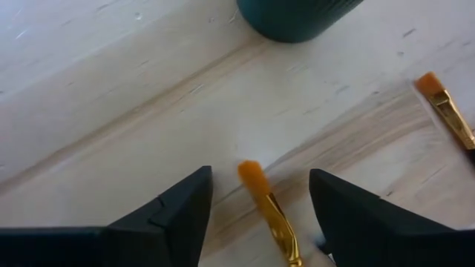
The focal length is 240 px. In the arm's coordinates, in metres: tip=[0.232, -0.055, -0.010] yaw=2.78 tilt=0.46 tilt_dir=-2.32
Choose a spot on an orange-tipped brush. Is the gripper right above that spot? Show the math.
Orange-tipped brush: at (251, 173)
Going straight down, the gripper lands at: (261, 177)
Error right in the image ~ -0.006 m
Error up in the image ~ 0.003 m
Image right, in the arm's axes = (cos(yaw), sin(yaw)) = (cos(2.78), sin(2.78)) = (-0.935, 0.354)
Image up, in the arm's axes = (-sin(yaw), cos(yaw)) = (-0.354, -0.935)
Move = error right * image right + error up * image up = -0.006 * (-0.935, 0.354) + 0.003 * (-0.354, -0.935) = (0.005, -0.005) m
New position = tip + move = (0.232, -0.055) + (0.005, -0.005) = (0.237, -0.060) m
Length of the move = sqrt(0.005**2 + (-0.005)**2) = 0.007 m
Lined up (within 0.02 m)? 0.007 < 0.02, so yes
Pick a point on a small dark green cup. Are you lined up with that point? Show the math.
Small dark green cup: at (289, 21)
Going straight down, the gripper lands at: (261, 177)
Error right in the image ~ 0.006 m
Error up in the image ~ 0.063 m
Image right, in the arm's axes = (cos(yaw), sin(yaw)) = (cos(2.78), sin(2.78)) = (-0.935, 0.354)
Image up, in the arm's axes = (-sin(yaw), cos(yaw)) = (-0.354, -0.935)
Move = error right * image right + error up * image up = 0.006 * (-0.935, 0.354) + 0.063 * (-0.354, -0.935) = (-0.028, -0.057) m
New position = tip + move = (0.232, -0.055) + (-0.028, -0.057) = (0.204, -0.112) m
Length of the move = sqrt((-0.028)**2 + (-0.057)**2) = 0.064 m
Lined up (within 0.02 m)? 0.064 >= 0.02, so no
